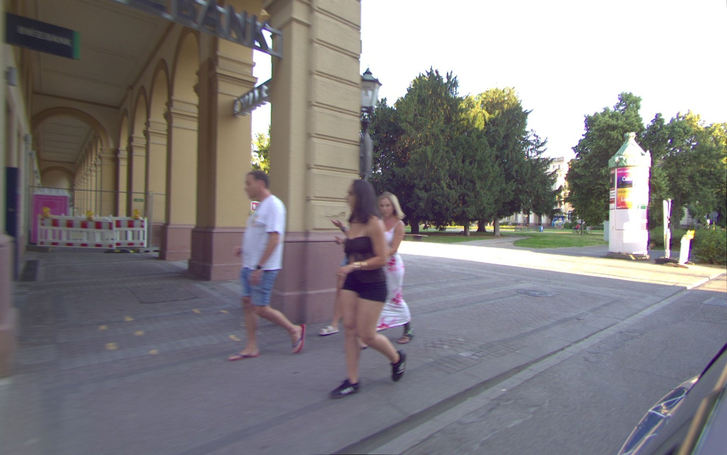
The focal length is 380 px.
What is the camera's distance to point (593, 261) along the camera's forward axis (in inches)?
539

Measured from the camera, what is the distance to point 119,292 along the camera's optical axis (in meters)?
6.26

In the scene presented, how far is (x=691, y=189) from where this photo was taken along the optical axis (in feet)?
156

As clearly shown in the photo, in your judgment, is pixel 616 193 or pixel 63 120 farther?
pixel 63 120

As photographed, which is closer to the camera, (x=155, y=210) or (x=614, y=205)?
(x=155, y=210)

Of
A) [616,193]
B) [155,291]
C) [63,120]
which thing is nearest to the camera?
[155,291]

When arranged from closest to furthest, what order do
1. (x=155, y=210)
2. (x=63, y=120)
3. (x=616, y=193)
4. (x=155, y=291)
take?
(x=155, y=291)
(x=155, y=210)
(x=616, y=193)
(x=63, y=120)

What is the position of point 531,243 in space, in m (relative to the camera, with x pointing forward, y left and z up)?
(22.28, -10.21, -1.19)

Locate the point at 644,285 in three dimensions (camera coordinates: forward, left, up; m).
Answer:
(8.80, -6.69, -1.41)

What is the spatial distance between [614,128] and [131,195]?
35.5 m

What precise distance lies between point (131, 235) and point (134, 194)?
1.65 m

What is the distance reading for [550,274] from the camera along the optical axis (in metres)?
10.2

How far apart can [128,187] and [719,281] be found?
20.6 meters

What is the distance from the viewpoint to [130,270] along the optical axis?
863 centimetres

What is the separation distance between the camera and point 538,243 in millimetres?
22666

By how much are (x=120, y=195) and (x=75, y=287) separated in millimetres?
14433

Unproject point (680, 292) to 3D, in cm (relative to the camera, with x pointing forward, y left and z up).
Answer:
(820, -701, -145)

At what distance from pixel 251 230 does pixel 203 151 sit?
214 inches

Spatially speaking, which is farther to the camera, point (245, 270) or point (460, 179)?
point (460, 179)

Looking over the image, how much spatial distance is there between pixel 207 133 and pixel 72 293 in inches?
151

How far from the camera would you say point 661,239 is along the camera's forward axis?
23975mm

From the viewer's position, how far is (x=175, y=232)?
1084 cm

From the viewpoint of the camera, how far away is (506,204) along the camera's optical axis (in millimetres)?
36057
